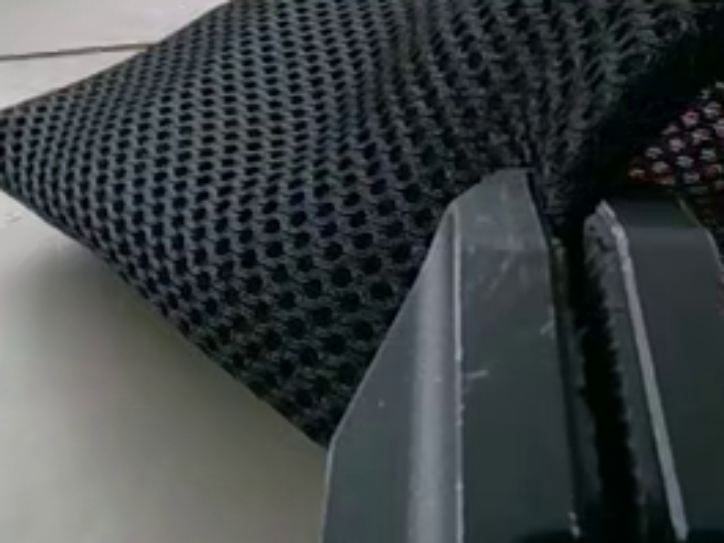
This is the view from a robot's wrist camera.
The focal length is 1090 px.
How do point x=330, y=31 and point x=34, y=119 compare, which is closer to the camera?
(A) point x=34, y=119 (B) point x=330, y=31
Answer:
(B)
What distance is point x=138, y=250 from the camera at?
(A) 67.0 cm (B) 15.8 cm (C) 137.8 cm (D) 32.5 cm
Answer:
(B)
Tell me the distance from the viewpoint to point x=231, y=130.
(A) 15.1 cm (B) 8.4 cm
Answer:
(A)
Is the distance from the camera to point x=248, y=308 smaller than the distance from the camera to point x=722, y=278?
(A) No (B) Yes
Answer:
(A)
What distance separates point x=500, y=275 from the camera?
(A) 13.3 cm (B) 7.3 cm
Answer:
(B)
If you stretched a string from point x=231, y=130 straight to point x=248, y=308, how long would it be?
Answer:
2.9 cm
